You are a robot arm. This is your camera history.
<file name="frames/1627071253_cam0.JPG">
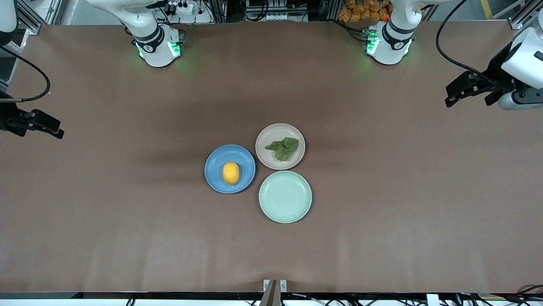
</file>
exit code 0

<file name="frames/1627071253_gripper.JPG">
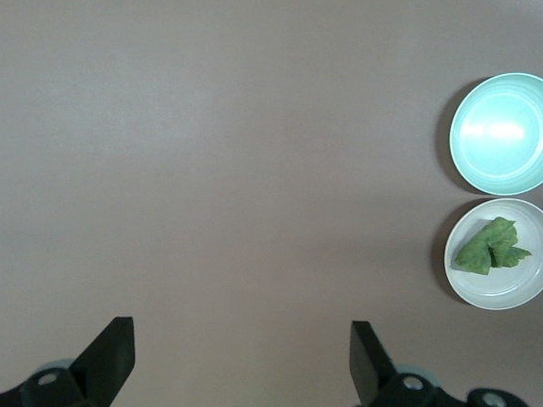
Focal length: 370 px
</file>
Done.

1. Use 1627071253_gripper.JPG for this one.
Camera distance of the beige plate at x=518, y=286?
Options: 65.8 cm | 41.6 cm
65.8 cm
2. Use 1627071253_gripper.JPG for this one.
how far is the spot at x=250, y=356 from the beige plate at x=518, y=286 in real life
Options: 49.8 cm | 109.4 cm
49.8 cm
